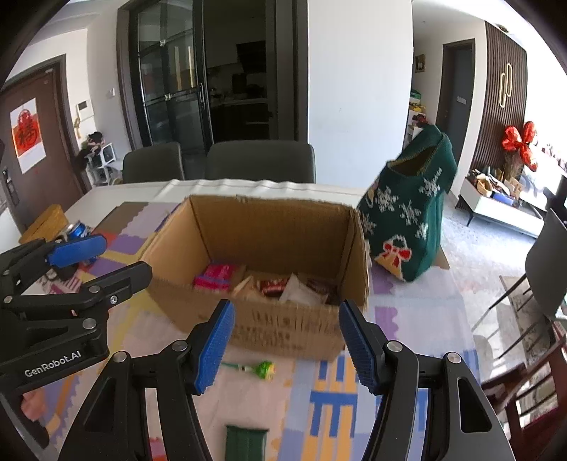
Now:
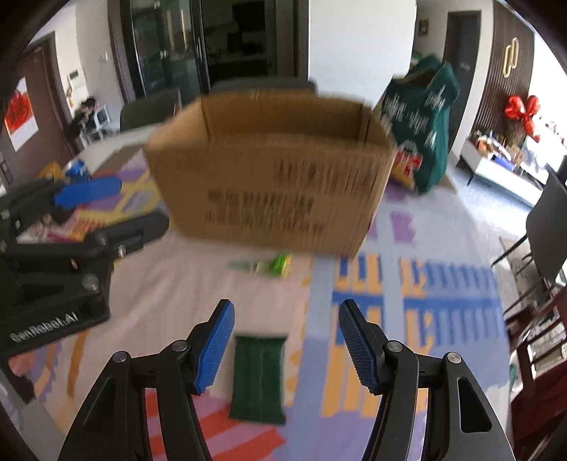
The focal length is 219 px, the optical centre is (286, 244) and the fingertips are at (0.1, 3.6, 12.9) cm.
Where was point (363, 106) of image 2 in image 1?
[350, 213]
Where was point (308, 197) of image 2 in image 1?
[285, 332]
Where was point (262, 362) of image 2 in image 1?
[248, 447]
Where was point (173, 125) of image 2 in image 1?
[164, 231]
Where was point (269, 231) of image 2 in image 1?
[255, 344]
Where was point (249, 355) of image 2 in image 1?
[237, 441]
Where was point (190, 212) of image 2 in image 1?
[182, 313]
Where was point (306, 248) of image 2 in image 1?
[289, 355]
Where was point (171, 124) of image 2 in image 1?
[162, 229]
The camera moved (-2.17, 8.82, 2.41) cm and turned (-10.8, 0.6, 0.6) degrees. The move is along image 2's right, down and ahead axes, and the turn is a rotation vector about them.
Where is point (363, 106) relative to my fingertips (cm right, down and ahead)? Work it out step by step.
In image 1: (350, 213)
Lens distortion: too large to triangulate
Estimated depth: about 22.6 cm
Right of the camera: about 9.7 cm
Down from the camera: about -17.5 cm
Offset = (right, down, depth) - fingertips = (9.7, -17.5, 22.6) - (0.1, 3.6, 12.9) = (9.6, -21.1, 9.7) cm
Would closing now pinch that exact spot? no
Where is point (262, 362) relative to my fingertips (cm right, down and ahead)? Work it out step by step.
In image 1: (248, 447)
Lens distortion: too large to triangulate
Estimated depth: about 18.2 cm
Right of the camera: about -2.2 cm
Down from the camera: about 11.0 cm
Offset = (right, down, depth) - fingertips = (-2.2, 11.0, 18.2) - (0.1, 3.6, 12.9) = (-2.3, 7.4, 5.3) cm
Would closing now pinch that exact spot? no
